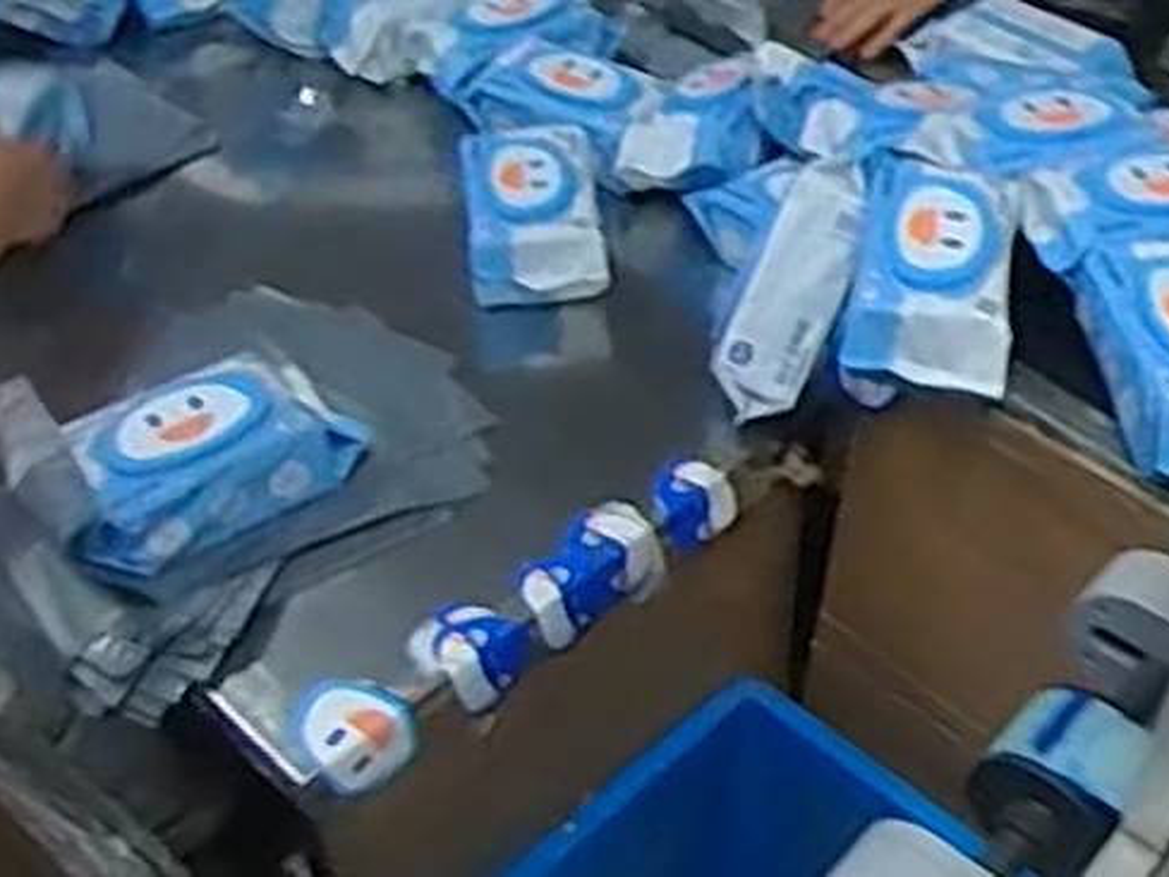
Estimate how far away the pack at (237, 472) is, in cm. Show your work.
Edge pixels: (79, 560), (359, 421)
Actual size ≈ 20.8 cm
Size in the image = √((359 − 79)² + (560 − 421)²) = 313 px
Focal length ≈ 1580 px
Depth = focal length × actual size / size in the image = 1580 × 20.8 / 313 = 105.0 cm
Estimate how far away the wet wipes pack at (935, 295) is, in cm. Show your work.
Edge pixels: (881, 154), (881, 405)
Actual size ≈ 17.2 cm
Size in the image = 405 − 154 = 251 px
Depth = focal length × actual size / size in the image = 1580 × 17.2 / 251 = 108.3 cm
